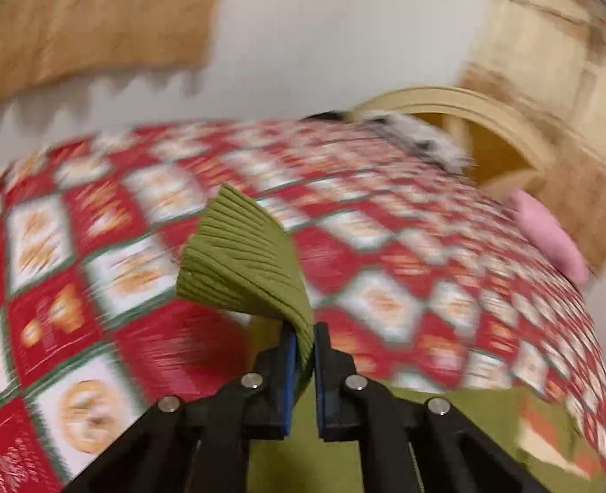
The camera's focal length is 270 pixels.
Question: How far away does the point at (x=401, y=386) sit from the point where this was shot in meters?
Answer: 0.205

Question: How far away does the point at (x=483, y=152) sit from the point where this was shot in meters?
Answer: 1.248

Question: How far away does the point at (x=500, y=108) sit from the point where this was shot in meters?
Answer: 1.083

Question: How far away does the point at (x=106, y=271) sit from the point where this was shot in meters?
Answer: 0.197

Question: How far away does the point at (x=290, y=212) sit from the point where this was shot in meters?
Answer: 0.375

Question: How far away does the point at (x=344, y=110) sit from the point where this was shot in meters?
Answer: 1.714

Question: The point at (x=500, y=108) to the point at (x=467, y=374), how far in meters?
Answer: 1.593

